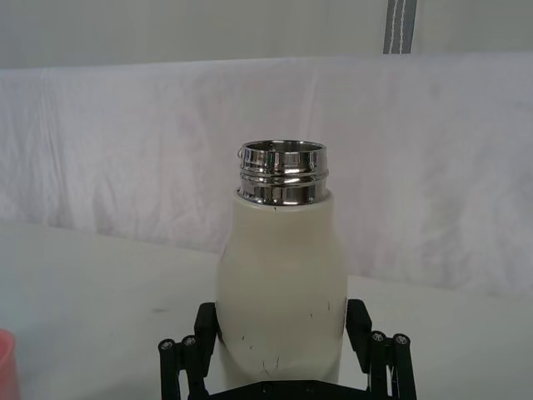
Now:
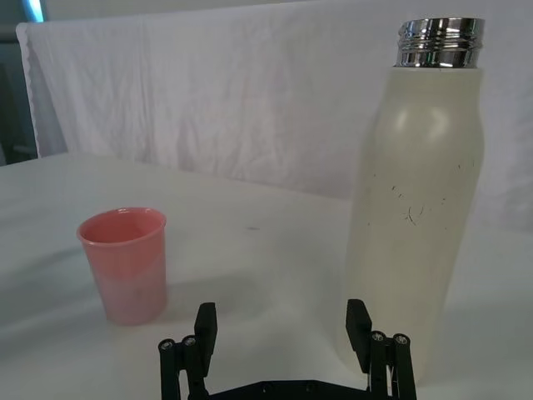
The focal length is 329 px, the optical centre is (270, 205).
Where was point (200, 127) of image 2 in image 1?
[117, 185]
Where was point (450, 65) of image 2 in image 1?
[294, 202]
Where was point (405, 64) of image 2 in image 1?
[249, 198]
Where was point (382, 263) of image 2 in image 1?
out of view
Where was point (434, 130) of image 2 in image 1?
[281, 278]
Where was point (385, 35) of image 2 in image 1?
[295, 96]
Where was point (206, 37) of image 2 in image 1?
[118, 93]
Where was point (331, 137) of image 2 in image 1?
hidden
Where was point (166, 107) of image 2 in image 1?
[78, 164]
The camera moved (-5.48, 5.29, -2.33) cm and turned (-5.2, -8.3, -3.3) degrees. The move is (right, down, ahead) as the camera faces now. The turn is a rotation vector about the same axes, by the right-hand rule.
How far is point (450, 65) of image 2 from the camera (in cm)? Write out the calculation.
In image 1: (294, 202)
Lens distortion: small
With the camera's turn undone = (294, 202) rotated by (5.2, 8.3, 3.3) degrees = (344, 174)
Shift in y = 174 - 65 = 109 px
Pixels from centre = 174 - 205 = -31 px
Depth = (focal length · move down - pixels from centre · move ahead) / shift = (329 · 5.29 - (-31) · (-2.33)) / 109 = (1740.41 - 72.23) / 109 = 1668.18 / 109 = 15.3 cm
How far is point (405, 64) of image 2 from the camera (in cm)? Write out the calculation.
In image 1: (249, 198)
Lens distortion: small
With the camera's turn undone = (249, 198) rotated by (5.2, 8.3, 3.3) degrees = (298, 168)
Shift in x = 298 - 405 = -107 px
Pixels from centre = 298 - 270 = 28 px
Depth = (focal length · move right - pixels from centre · move ahead) / shift = (329 · (-5.48) - 28 · (-2.33)) / (-107) = (-1802.92 - (-65.24)) / (-107) = -1737.68 / (-107) = 16.2 cm
